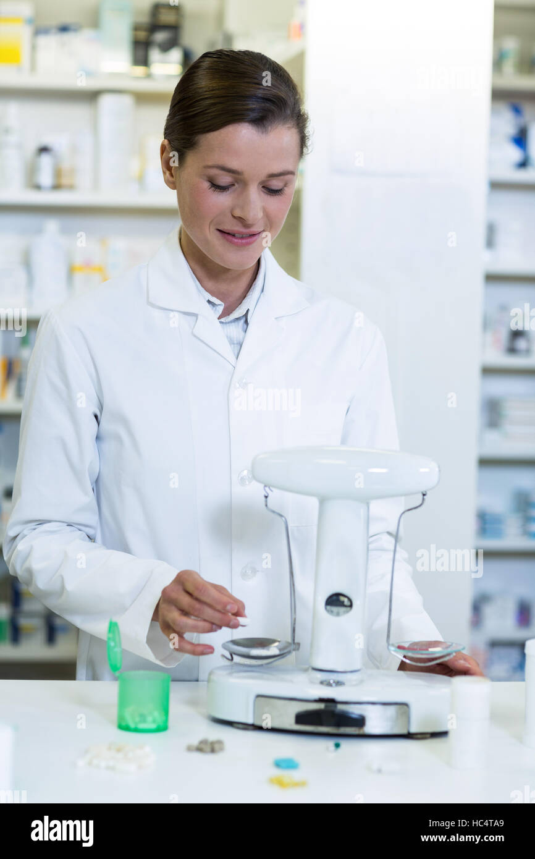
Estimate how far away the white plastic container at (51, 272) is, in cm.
323.8
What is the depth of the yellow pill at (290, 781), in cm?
89.4
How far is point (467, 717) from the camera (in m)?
0.968
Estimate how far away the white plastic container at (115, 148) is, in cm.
322.9
